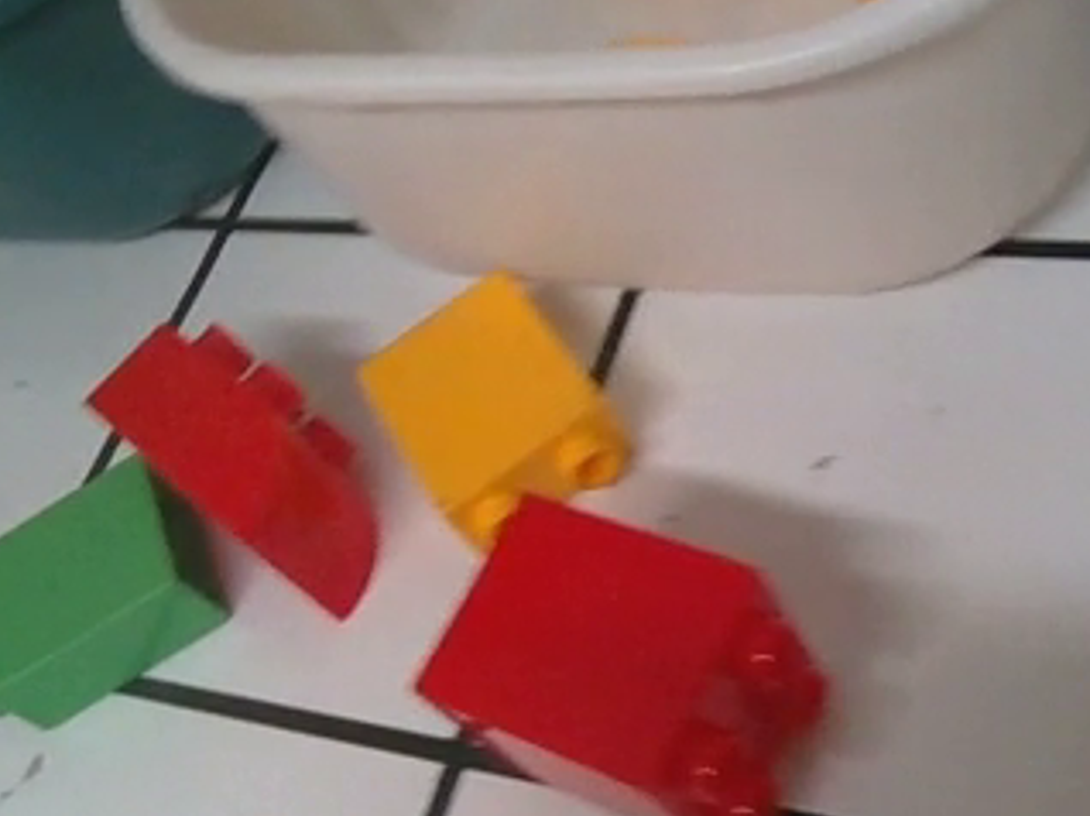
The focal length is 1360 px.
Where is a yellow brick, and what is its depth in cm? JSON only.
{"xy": [495, 402], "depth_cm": 21.7}
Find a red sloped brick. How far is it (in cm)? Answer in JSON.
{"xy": [248, 461], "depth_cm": 20.5}
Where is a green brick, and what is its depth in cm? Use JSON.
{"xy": [87, 588], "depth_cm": 22.5}
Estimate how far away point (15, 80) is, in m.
0.238
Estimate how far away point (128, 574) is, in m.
0.223
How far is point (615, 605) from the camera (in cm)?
17.4
